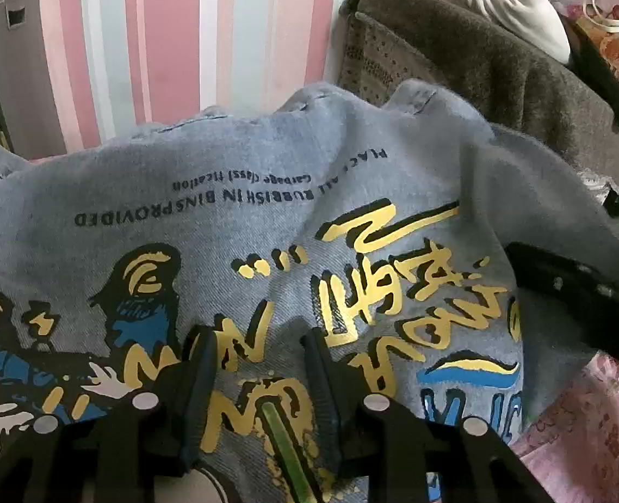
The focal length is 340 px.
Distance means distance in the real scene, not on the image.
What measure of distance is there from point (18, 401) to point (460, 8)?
0.629m

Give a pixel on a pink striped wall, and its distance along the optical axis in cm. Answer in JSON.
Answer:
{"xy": [177, 18], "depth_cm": 51.5}

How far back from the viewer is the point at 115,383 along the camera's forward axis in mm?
93

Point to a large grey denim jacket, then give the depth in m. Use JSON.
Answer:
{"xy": [162, 214], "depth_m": 0.132}

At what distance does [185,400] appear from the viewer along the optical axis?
0.248ft

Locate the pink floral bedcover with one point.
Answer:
(586, 454)

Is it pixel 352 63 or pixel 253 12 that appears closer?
pixel 253 12

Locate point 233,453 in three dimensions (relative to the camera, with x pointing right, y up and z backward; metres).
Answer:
(-0.020, -0.059, -0.084)

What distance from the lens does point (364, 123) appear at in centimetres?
18.3

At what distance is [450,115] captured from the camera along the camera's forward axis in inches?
8.55

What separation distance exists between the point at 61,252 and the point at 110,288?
3.0 centimetres

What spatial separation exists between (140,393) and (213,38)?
2.322ft

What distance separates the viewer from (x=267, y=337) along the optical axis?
0.119 metres

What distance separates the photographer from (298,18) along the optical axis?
0.601m

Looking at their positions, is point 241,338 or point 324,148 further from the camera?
point 324,148

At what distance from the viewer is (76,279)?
11.2cm

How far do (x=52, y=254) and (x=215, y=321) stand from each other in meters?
0.078

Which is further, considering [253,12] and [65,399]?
[253,12]

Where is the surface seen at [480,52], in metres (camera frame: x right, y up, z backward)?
(0.249, 0.272, -0.364)

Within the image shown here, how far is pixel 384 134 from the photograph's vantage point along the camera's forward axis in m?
0.187
